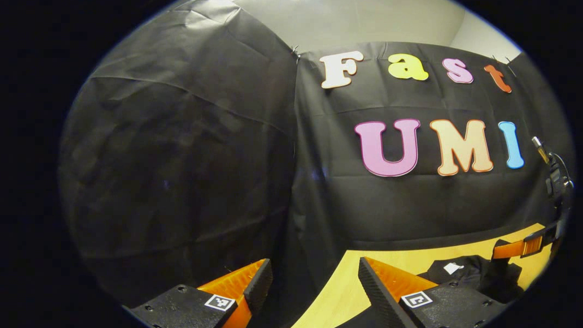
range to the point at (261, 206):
57.1 cm
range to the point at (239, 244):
42.9 cm
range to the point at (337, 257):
77.7 cm
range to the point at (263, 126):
63.4 cm
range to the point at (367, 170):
75.7 cm
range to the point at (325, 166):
87.5 cm
